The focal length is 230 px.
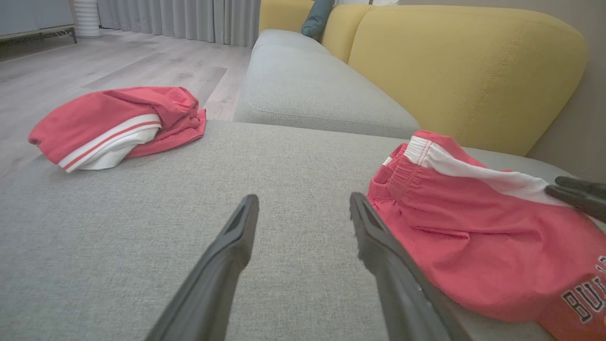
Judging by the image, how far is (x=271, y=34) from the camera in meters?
1.876

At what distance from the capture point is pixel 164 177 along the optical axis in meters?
0.258

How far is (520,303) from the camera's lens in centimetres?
16.6

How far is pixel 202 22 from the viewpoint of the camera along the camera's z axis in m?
3.085

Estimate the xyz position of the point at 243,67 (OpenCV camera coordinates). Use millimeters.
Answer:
(-594, -1135, 2303)

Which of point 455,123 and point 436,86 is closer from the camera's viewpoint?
point 455,123

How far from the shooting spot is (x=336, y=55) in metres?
1.715

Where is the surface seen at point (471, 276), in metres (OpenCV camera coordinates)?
(0.140, 0.079, 0.186)

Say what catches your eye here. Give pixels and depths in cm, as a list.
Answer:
- garment (473, 251): 19.5 cm
- yellow backrest (464, 61): 62.1 cm

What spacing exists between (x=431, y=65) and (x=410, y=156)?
736 mm

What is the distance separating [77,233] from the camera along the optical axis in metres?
0.190

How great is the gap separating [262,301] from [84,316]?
11.9 cm

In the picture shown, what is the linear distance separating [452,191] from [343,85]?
68.0 cm

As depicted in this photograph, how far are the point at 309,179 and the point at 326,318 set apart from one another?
6.35 inches

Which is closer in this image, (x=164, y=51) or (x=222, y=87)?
(x=222, y=87)

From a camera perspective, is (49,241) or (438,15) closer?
(49,241)

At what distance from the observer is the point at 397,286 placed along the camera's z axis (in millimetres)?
65

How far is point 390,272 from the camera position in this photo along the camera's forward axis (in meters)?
0.070
